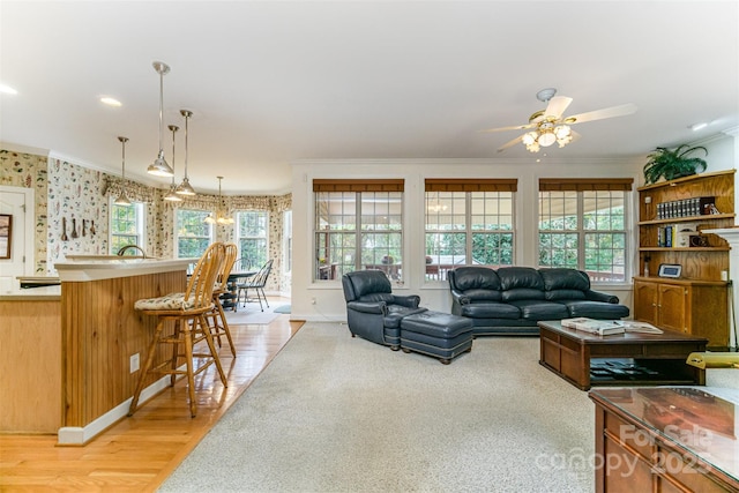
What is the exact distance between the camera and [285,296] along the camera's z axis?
7.84 m

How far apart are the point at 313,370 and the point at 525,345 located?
8.59ft

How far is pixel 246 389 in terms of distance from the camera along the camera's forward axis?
105 inches

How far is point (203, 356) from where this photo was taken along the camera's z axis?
260 cm

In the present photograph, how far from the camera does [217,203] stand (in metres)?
7.82

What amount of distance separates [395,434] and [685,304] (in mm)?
4280

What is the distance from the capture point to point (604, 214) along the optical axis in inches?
210

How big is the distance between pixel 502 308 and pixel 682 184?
317 centimetres

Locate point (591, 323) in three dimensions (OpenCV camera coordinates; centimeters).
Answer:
(208, 73, 299)

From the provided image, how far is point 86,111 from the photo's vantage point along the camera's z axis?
3.39 m

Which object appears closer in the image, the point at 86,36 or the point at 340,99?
the point at 86,36

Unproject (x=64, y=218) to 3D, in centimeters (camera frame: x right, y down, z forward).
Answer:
(-484, -44, 504)

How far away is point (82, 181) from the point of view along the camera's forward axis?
5379mm

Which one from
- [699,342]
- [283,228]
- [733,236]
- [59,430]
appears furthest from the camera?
[283,228]

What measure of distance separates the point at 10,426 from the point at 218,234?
20.3 ft

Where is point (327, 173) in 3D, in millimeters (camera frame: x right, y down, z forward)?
(-703, -1214, 5316)

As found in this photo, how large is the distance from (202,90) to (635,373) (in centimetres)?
478

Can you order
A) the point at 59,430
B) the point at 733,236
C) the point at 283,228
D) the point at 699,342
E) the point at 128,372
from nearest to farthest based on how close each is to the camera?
1. the point at 59,430
2. the point at 128,372
3. the point at 699,342
4. the point at 733,236
5. the point at 283,228

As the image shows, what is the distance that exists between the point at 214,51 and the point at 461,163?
3.98m

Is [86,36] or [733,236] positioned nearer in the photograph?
[86,36]

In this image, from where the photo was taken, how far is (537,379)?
2918 millimetres

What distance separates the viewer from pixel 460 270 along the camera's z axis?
4891mm

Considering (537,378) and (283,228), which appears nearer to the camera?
(537,378)
